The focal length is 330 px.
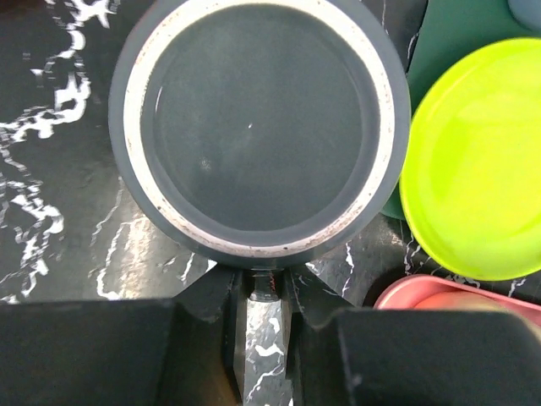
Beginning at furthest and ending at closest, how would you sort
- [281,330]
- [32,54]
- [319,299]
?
[281,330] → [32,54] → [319,299]

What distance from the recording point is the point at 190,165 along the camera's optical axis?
89mm

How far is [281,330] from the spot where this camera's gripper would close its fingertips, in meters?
0.105

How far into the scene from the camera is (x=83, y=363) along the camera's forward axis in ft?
0.098

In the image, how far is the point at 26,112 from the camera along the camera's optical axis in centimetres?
18.6

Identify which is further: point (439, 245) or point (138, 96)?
point (439, 245)

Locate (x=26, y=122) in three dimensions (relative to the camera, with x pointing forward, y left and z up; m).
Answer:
(0.187, 0.141, 0.048)

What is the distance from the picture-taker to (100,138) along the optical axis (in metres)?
0.193

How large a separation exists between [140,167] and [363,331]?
0.229 ft

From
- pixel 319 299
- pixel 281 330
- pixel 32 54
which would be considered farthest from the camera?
pixel 281 330

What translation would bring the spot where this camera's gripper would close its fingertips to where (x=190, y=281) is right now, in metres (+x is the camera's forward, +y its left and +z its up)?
(0.066, 0.051, -0.030)

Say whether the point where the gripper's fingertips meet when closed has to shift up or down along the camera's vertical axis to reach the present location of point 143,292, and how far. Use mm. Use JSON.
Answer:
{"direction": "down", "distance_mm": 37}

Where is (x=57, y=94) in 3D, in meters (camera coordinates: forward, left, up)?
(0.186, 0.123, 0.064)

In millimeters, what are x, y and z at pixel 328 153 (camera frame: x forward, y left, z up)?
(89, -15, 14)

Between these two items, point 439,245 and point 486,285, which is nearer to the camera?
point 439,245

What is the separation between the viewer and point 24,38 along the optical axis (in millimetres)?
180

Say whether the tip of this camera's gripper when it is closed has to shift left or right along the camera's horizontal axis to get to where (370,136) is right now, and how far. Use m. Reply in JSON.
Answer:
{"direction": "right", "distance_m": 0.028}

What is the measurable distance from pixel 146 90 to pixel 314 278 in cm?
6.9

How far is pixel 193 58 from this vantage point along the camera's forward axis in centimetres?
8.3

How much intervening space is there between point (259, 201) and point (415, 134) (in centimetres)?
14.3

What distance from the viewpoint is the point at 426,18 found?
200mm

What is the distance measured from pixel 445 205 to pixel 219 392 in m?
0.195

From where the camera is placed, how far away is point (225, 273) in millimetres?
100

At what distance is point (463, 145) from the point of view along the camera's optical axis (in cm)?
20.9

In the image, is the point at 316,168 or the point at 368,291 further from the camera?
the point at 368,291

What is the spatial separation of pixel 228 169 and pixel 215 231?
0.017 m

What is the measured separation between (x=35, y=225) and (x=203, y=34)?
0.181 m
